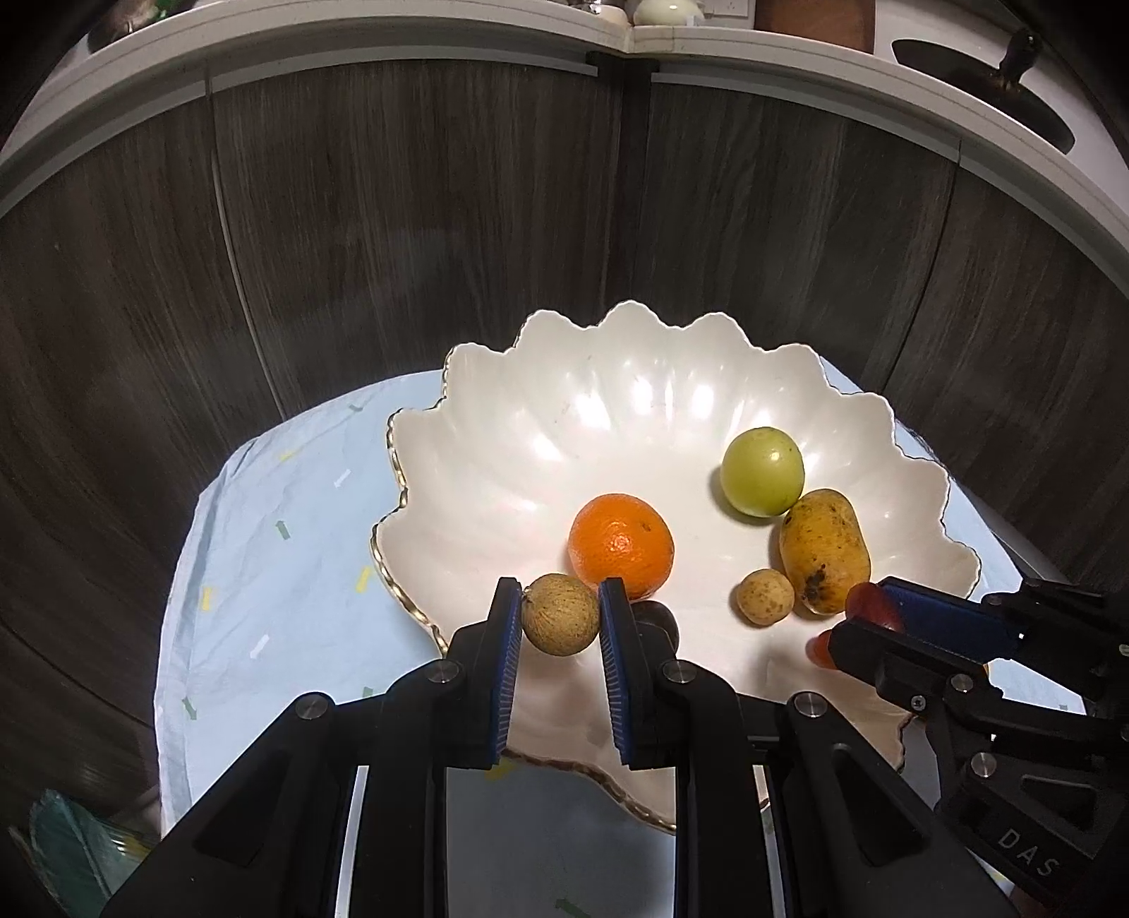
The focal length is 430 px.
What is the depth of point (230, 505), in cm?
21.4
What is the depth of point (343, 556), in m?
0.201
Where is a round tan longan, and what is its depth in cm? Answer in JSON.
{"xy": [559, 615], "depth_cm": 10.6}
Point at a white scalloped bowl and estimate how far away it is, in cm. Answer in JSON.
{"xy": [636, 396], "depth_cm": 26.8}
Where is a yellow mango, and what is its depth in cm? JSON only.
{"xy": [824, 551], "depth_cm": 17.0}
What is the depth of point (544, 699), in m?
0.139
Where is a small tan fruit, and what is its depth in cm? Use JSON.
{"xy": [764, 597], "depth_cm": 16.9}
